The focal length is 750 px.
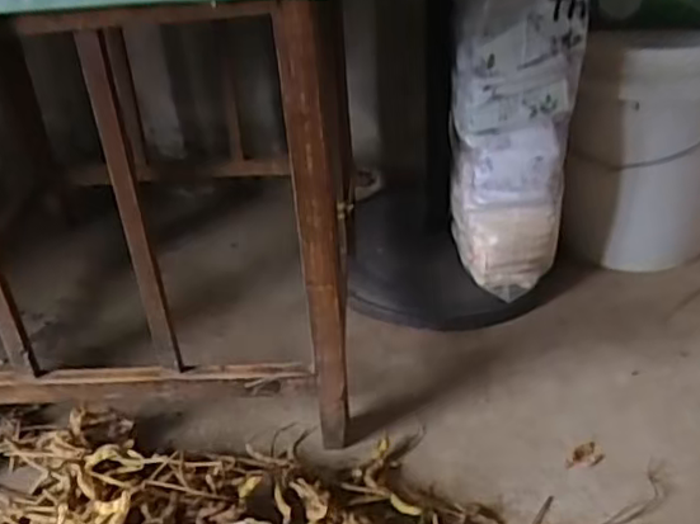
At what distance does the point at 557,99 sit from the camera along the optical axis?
3.502 ft

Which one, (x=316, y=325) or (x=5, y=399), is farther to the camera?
(x=5, y=399)

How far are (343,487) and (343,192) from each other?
1.474 ft

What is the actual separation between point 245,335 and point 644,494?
2.041 ft

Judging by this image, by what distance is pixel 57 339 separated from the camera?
3.963ft

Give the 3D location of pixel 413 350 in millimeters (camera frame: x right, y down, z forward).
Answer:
(94, 134, 1156)

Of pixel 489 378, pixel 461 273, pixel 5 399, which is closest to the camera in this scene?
pixel 5 399

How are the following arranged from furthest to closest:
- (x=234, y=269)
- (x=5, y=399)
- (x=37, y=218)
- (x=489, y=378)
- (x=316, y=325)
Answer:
(x=37, y=218), (x=234, y=269), (x=489, y=378), (x=5, y=399), (x=316, y=325)

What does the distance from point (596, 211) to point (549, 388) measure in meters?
0.347

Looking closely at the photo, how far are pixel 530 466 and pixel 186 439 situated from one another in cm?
45.6

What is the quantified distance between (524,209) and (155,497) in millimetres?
660

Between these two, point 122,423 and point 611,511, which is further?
point 122,423

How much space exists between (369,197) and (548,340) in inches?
22.01

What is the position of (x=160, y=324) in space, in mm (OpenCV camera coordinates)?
(-233, 76, 917)

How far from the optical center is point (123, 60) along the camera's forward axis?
133.9cm

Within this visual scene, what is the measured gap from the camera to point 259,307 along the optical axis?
1.238 metres

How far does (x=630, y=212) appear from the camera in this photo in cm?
121.2

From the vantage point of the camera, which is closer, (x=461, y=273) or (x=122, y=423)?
(x=122, y=423)

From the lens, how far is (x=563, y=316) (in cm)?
120.6

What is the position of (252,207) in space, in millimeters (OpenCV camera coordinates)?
(-212, -117, 1597)

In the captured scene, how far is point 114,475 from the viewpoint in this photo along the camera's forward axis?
2.975ft

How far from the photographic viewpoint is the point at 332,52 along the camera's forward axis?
2.693 ft

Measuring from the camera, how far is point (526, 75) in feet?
3.439
